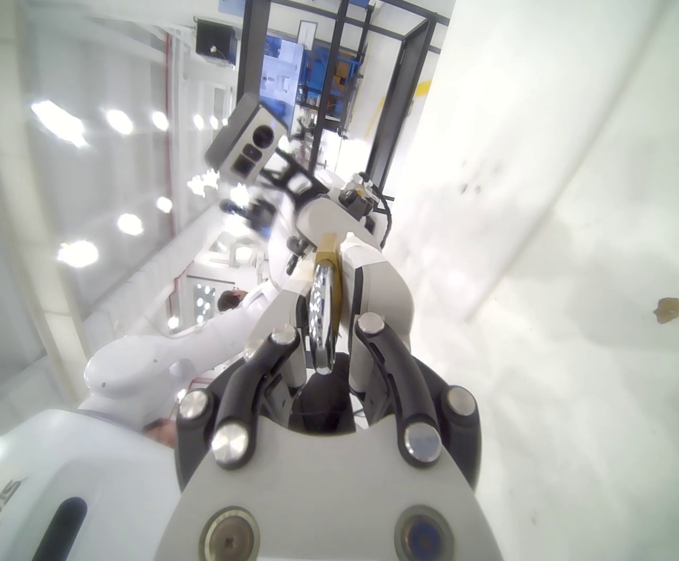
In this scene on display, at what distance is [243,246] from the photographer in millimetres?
5920

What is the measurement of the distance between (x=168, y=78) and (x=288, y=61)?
7.791 ft

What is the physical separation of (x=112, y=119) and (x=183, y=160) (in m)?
1.33

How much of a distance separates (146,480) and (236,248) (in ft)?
20.01

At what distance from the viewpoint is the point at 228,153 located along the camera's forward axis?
0.628 feet

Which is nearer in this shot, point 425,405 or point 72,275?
point 425,405

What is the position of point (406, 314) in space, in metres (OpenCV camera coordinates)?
(0.030, 0.019, 0.108)

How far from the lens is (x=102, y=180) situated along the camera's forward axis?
3.56 metres

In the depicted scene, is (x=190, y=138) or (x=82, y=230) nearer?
(x=82, y=230)

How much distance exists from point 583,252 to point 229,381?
0.22 metres

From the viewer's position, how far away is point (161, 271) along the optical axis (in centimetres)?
488.0

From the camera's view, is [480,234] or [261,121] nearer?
[261,121]

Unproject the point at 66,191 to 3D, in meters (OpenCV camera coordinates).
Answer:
(-3.563, -1.051, 3.125)

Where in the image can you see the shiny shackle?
(321, 312)

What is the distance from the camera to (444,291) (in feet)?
1.00

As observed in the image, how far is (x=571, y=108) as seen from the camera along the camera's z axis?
17.5 cm

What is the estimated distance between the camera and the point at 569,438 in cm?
14.9

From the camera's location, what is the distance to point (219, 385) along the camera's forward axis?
8.0 cm
